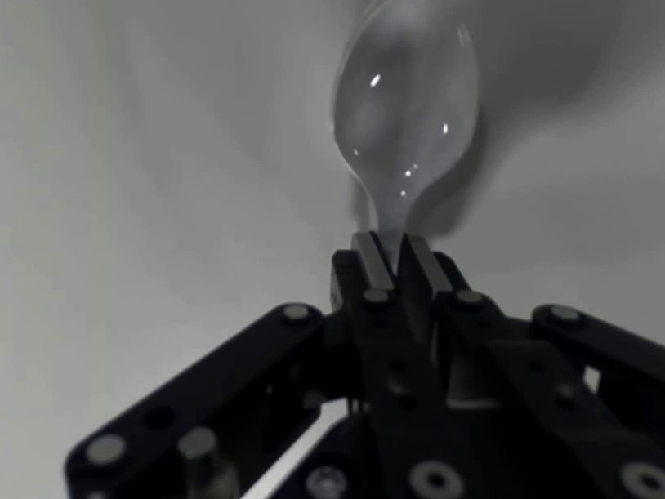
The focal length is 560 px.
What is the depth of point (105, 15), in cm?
16.1
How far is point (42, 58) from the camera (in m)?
0.168
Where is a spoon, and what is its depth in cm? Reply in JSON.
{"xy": [407, 94], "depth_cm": 15.8}
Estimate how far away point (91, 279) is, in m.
0.193
